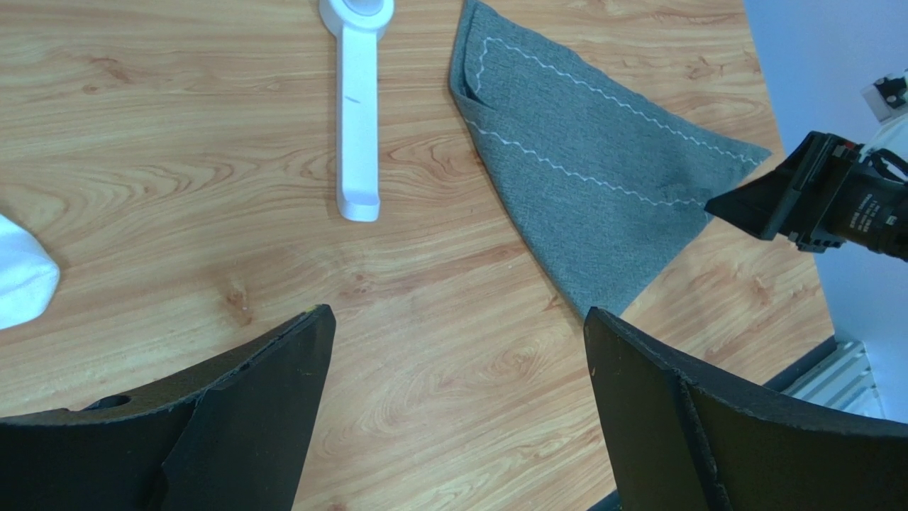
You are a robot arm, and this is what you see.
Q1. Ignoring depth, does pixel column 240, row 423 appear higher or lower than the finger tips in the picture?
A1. lower

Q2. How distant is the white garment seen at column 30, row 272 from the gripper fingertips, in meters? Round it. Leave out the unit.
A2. 0.27

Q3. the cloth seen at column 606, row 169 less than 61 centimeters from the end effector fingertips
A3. yes

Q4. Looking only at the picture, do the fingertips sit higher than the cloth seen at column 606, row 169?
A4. no

